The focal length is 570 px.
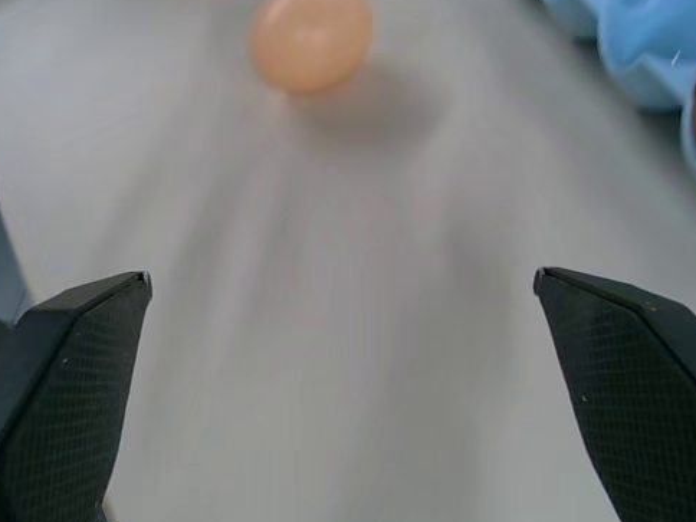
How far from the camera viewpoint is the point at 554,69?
224 millimetres

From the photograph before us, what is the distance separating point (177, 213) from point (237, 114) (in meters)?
0.051

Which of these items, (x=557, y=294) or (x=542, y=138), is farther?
(x=542, y=138)

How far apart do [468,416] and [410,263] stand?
0.050 metres

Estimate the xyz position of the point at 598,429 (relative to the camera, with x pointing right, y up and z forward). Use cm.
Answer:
(3.7, -2.4, 8.6)

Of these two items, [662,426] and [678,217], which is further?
[678,217]

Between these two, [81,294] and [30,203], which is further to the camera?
[30,203]

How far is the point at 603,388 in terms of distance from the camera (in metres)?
0.084

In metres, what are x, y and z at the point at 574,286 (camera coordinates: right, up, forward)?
(0.036, -0.004, 0.093)

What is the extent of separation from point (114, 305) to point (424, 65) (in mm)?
180

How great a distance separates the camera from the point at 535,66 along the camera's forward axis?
0.739 feet

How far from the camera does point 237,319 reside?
168 mm

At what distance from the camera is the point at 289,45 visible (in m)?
0.199

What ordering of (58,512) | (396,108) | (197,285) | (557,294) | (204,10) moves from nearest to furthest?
(58,512), (557,294), (197,285), (396,108), (204,10)

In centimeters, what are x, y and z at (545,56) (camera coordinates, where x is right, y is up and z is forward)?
(7.9, 8.2, 22.8)

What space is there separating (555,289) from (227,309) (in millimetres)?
101

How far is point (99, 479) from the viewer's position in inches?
2.96

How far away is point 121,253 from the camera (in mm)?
182

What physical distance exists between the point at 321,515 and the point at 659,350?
0.093 meters

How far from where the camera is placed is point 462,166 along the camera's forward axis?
0.648 ft

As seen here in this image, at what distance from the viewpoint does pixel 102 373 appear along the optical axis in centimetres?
7.7

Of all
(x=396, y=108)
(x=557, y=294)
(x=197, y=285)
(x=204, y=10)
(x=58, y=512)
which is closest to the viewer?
(x=58, y=512)

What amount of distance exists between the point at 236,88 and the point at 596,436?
0.187 m
